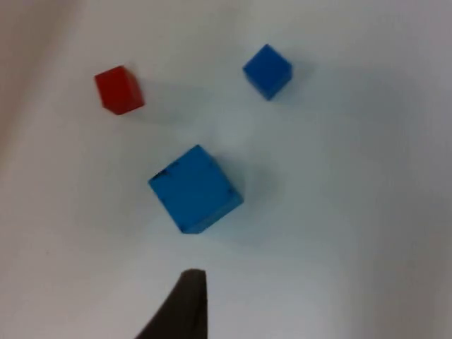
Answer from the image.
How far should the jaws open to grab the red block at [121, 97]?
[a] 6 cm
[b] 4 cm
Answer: [b]
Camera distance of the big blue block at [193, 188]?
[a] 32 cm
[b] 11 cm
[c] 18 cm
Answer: [a]
